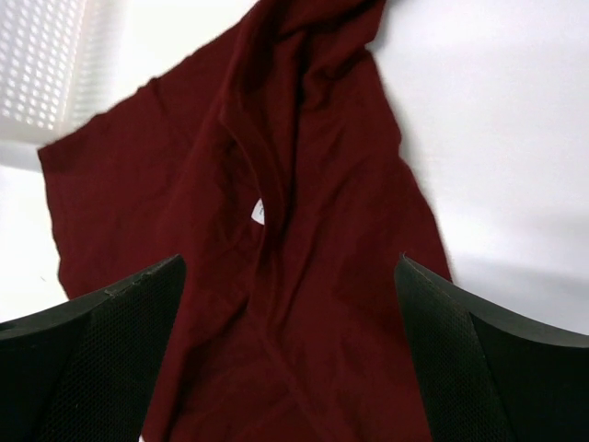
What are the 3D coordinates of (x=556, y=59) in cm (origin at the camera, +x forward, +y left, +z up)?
(25.2, -17.9, 11.2)

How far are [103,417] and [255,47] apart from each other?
28.5 cm

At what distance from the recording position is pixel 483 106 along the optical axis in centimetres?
26.8

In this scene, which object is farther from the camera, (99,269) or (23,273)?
(23,273)

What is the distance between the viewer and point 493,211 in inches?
10.22

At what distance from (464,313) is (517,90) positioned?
238mm

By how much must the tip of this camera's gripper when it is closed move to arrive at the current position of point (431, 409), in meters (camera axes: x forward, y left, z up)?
(-0.040, -0.045, -0.039)

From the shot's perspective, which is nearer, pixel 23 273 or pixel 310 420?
pixel 310 420

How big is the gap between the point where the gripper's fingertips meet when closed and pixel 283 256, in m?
0.16

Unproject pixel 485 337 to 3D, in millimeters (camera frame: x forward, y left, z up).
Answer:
(76, -39, -25)

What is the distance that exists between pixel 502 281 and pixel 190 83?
33.8cm

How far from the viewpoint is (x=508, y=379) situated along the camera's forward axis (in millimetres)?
68

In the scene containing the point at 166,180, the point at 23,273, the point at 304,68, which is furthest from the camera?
the point at 23,273

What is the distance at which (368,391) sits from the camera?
0.893 ft

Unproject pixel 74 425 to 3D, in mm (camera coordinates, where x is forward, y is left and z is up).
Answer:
(80, 51, -47)

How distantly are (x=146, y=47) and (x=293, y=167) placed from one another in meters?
0.24

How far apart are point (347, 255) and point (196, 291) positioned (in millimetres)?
148

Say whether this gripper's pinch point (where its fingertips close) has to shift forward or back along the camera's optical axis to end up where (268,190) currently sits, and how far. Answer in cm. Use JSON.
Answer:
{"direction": "forward", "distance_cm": 15.4}

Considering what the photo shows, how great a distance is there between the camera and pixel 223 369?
32.1 centimetres

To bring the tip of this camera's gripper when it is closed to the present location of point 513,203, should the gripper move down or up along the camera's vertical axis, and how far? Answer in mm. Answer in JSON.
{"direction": "up", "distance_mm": 29}

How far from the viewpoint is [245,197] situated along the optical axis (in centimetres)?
33.0

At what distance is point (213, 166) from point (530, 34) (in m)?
0.28

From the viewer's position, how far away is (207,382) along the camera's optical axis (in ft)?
1.06

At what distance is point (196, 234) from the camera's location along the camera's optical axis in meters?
0.34

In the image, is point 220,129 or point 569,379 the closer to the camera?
point 569,379

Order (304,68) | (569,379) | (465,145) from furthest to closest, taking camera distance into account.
(304,68)
(465,145)
(569,379)

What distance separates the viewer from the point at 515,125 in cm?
25.9
